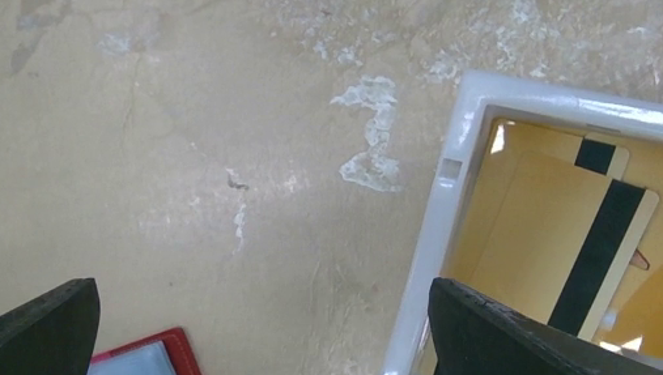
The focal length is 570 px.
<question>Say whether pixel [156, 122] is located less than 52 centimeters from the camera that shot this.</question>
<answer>Yes</answer>
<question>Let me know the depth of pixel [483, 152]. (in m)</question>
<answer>0.246 meters</answer>
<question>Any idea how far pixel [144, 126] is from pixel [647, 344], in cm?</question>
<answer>27.7 centimeters</answer>
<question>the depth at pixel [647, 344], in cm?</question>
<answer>25.1 centimeters</answer>
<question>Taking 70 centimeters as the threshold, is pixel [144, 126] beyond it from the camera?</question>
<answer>No</answer>
